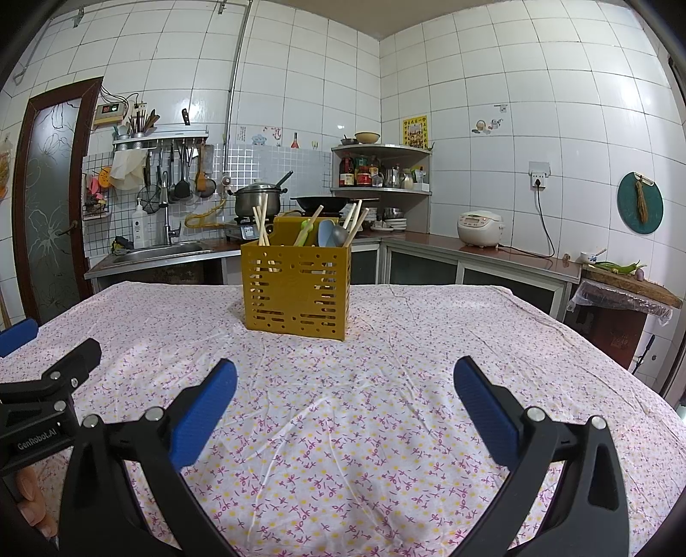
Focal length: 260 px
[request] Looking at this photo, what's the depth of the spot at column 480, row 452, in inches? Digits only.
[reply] 6.5
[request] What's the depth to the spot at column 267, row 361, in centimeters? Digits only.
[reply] 30.5
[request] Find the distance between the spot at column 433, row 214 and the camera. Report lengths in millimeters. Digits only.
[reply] 1868
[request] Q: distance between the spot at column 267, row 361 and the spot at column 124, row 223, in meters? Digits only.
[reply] 1.468
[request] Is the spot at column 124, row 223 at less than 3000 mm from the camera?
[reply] Yes.
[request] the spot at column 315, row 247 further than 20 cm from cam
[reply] Yes.
